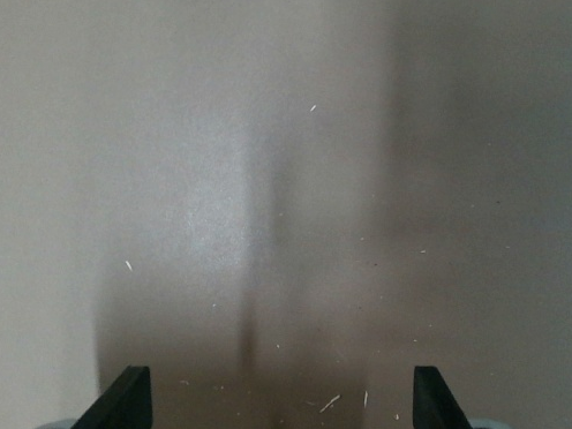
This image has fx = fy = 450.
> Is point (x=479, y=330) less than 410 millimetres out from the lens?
Yes
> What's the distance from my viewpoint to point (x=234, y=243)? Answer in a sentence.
Measured from the camera, point (x=234, y=243) is 265 millimetres away.
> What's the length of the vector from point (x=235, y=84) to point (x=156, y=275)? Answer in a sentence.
Point (x=156, y=275) lies at a distance from point (x=235, y=84) of about 121 millimetres.
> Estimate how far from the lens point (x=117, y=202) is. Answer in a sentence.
From where the picture was taken, point (x=117, y=202) is about 267 millimetres away.
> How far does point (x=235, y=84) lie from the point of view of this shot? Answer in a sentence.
The camera is separated from point (x=235, y=84) by 249 millimetres.
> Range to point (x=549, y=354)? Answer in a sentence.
From the look of it, point (x=549, y=354) is 260 millimetres from the camera.
